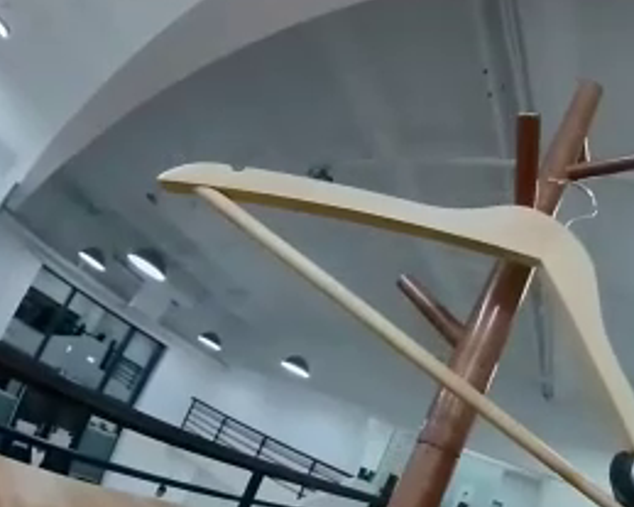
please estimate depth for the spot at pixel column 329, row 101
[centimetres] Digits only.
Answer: 312.3
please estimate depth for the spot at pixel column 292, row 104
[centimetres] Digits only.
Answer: 336.3
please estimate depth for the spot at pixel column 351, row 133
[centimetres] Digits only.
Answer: 324.9
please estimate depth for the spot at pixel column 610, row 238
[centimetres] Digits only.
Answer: 222.9
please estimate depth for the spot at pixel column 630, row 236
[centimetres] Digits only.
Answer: 209.6
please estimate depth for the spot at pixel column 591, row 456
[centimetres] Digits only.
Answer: 366.1
